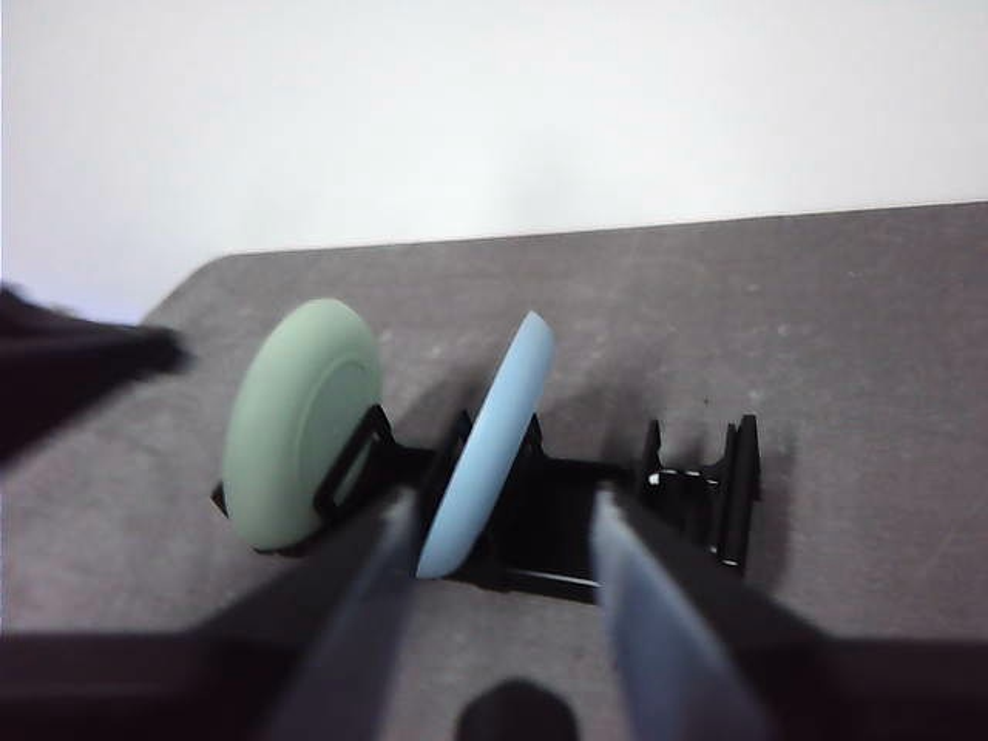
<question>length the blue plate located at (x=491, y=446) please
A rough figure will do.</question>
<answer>18 cm</answer>
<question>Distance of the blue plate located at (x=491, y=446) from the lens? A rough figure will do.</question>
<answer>39 cm</answer>
